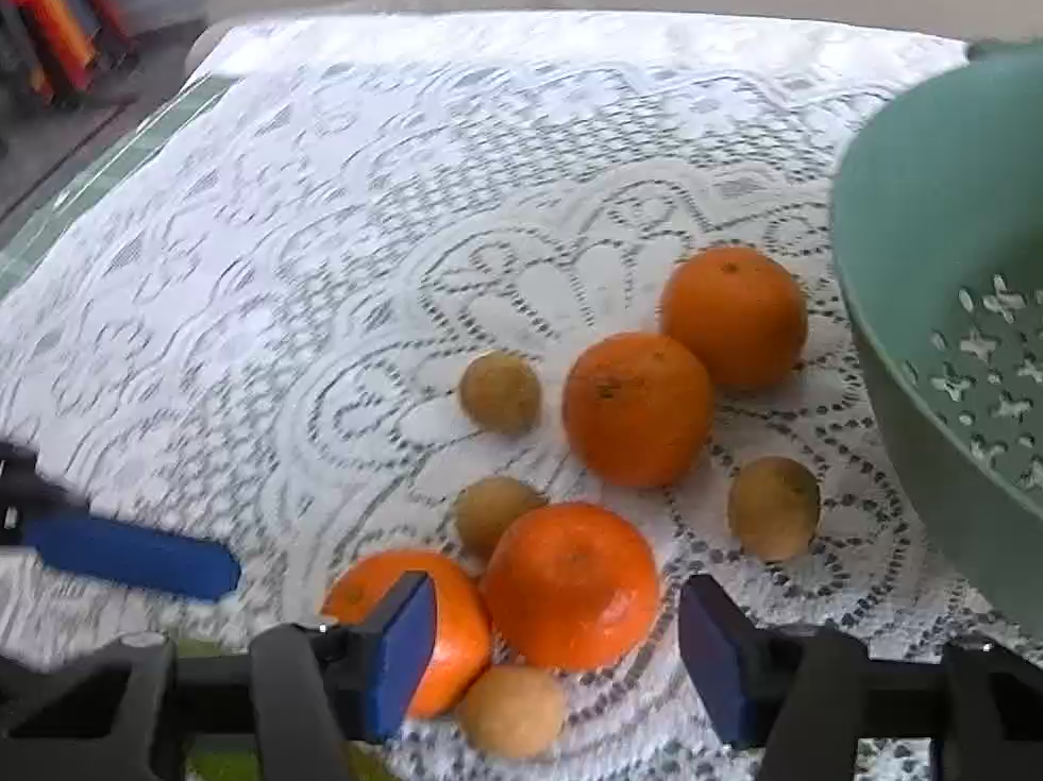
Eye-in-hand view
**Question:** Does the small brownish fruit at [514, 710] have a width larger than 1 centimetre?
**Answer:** Yes

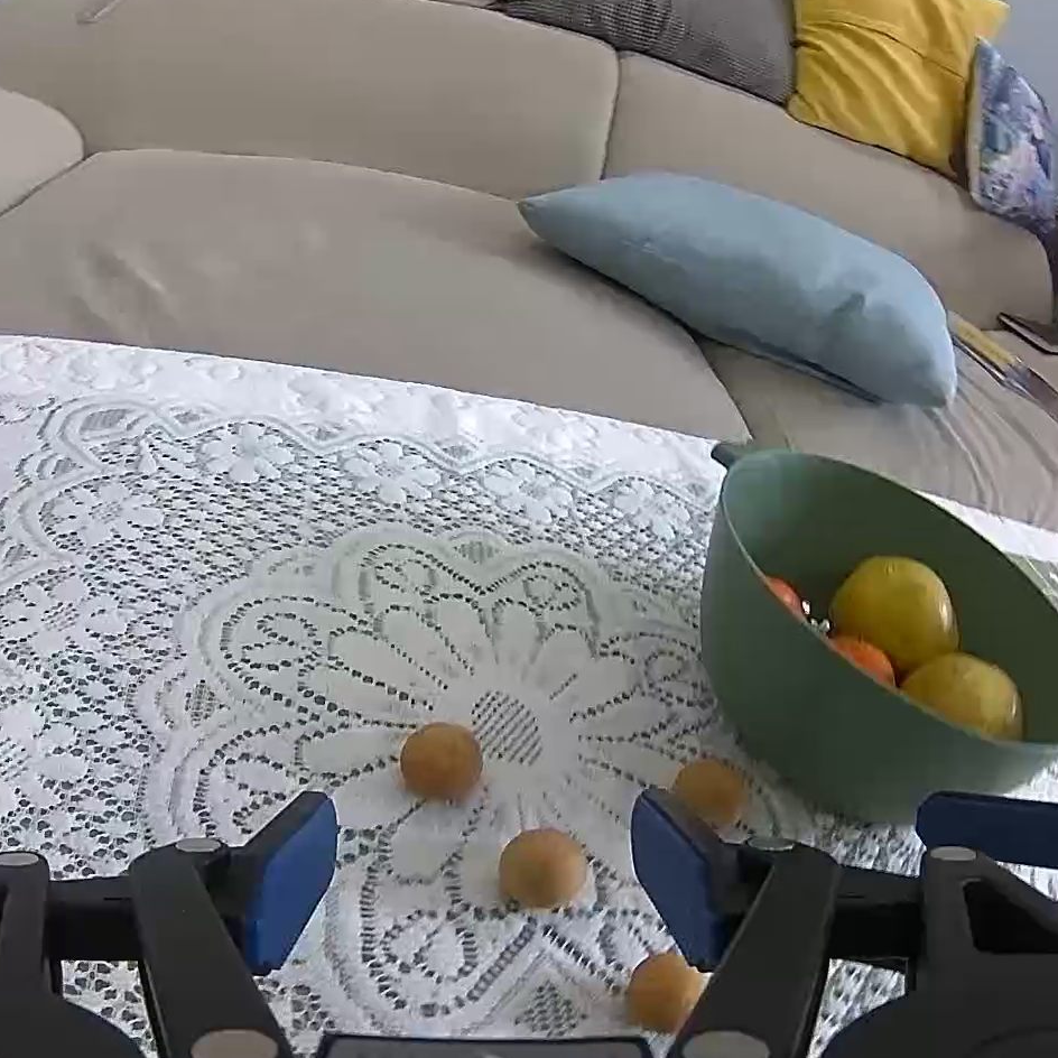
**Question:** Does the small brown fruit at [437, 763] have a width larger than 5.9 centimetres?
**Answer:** No

